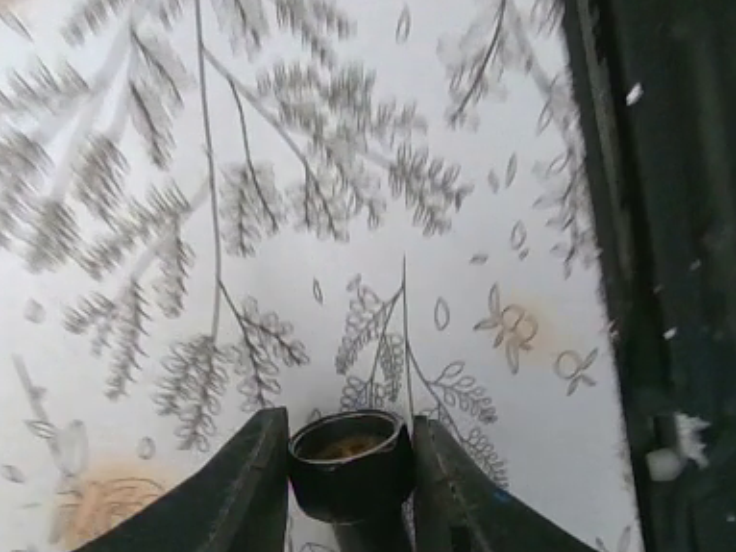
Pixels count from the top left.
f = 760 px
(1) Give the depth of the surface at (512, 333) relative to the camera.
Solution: 16.6 cm.
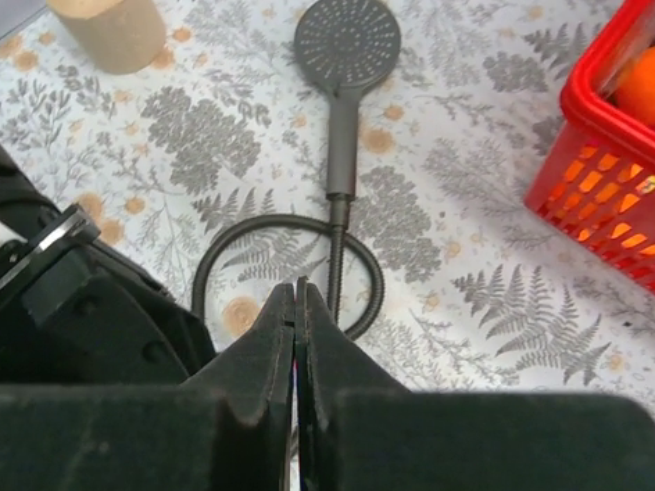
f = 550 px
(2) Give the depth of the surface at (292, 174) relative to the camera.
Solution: 59.2 cm.
